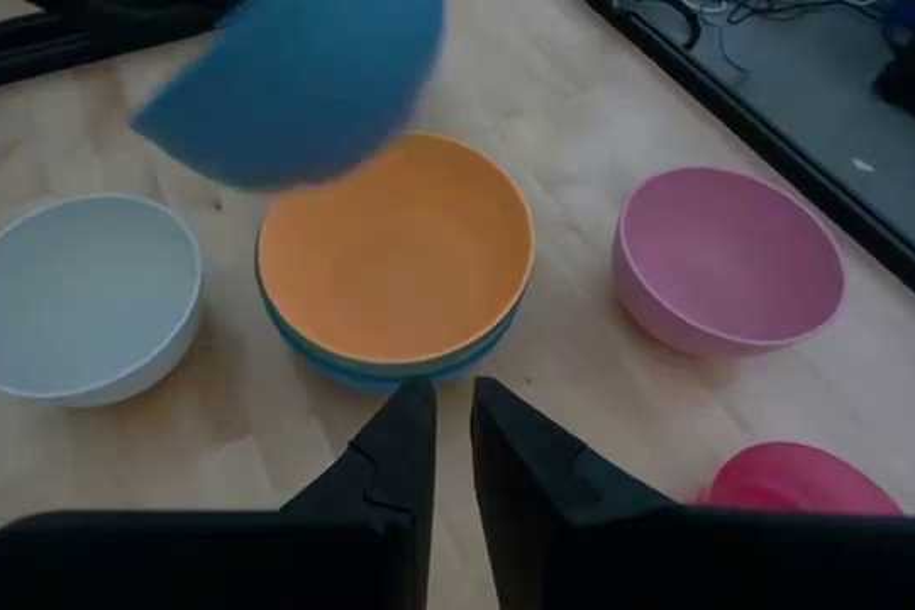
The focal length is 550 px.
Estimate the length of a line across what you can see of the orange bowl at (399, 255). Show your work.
Actual span ~ 17.2 cm
Edges: (278, 331), (527, 205)
Span in pixels = sqrt((527 - 278)**2 + (331 - 205)**2) = 279 px
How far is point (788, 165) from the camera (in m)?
0.50
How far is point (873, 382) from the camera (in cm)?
40.3
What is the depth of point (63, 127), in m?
0.51
